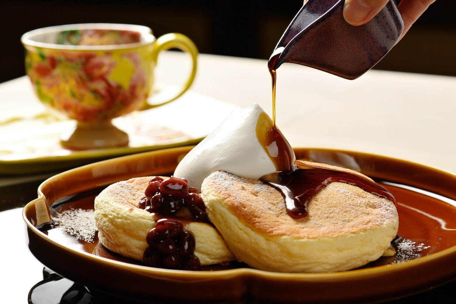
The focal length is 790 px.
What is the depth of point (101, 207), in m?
0.389
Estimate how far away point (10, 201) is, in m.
0.456
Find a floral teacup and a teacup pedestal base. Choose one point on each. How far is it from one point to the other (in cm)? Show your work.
Floral teacup: at (97, 75), depth ≈ 54.1 cm
Teacup pedestal base: at (94, 136), depth ≈ 54.6 cm
Gap in the image plane ≈ 4.2 cm
Depth gap = 54.6 − 54.1 = 0.5 cm
Total distance = √(gap in the image plane² + depth gap²) = √(4.2² + 0.5²) = 4.2 cm
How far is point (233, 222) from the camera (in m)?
0.364
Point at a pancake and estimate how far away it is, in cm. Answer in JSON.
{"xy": [303, 239], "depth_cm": 35.1}
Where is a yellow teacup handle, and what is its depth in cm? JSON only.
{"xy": [181, 45], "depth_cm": 60.8}
